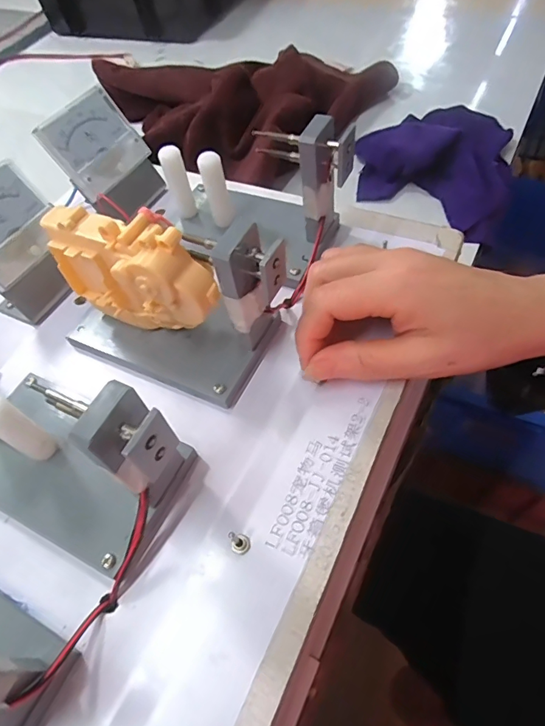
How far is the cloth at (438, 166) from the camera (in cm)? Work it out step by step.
Opposite edges: (358, 178), (513, 178)
True size ≈ 15.4 cm
Apparent size = 513 - 358 = 155 px
Focal length ≈ 450 px
Depth = focal length × true size / apparent size = 450 × 15.4 / 155 = 44.7 cm
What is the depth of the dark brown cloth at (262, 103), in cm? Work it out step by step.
Opposite edges: (104, 90), (397, 71)
True size ≈ 35.0 cm
Apparent size = √((397 - 104)² + (90 - 71)²) = 294 px
Depth = focal length × true size / apparent size = 450 × 35.0 / 294 = 53.6 cm
